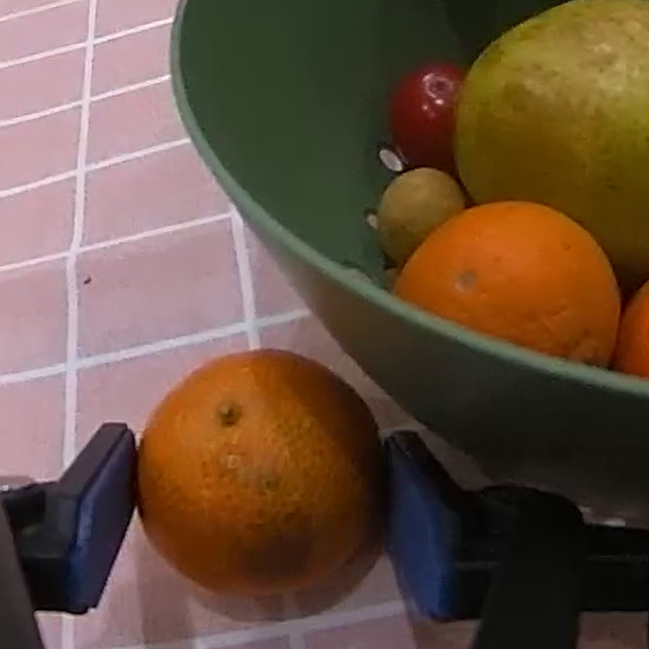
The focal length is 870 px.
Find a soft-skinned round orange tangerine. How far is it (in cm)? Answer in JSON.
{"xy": [259, 472], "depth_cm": 12.4}
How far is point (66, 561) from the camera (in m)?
0.095
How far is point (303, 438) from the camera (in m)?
0.127
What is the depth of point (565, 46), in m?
0.158
